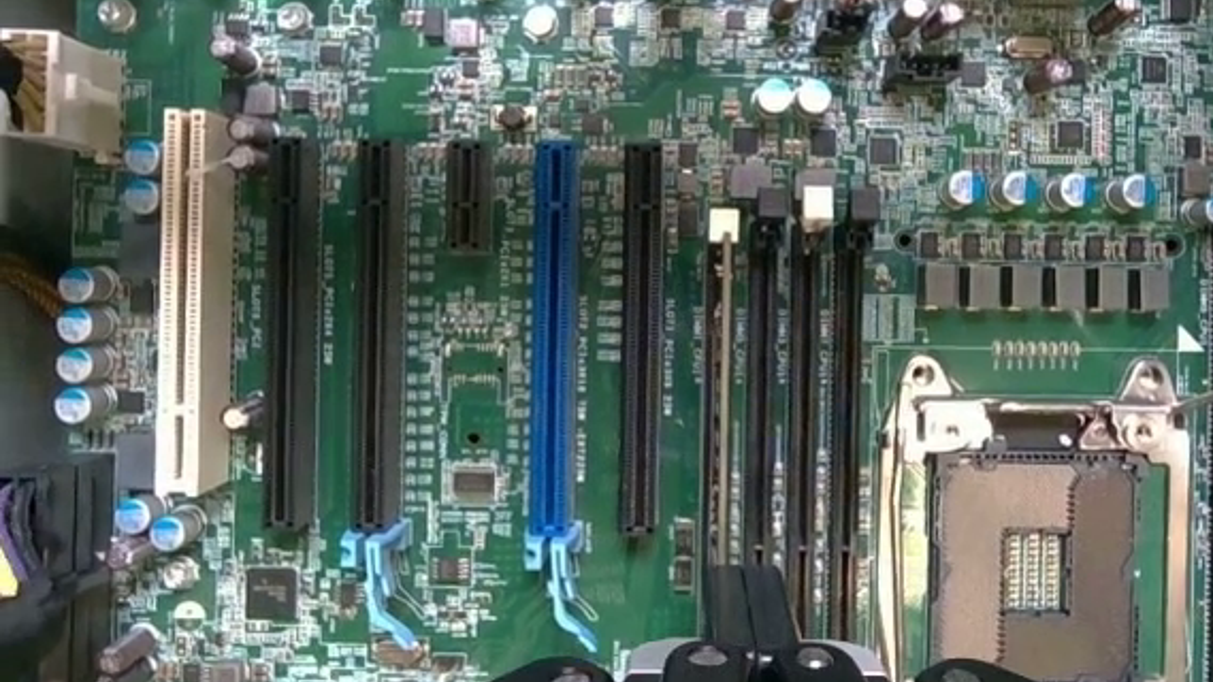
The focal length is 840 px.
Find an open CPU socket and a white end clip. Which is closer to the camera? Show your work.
Open CPU socket: at (1041, 553), depth ~ 20.3 cm
White end clip: at (723, 218), depth ~ 18.3 cm
Depths: 18.3 < 20.3
Answer: white end clip
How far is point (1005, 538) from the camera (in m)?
0.203
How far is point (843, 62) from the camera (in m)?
0.205
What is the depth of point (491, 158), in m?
0.200
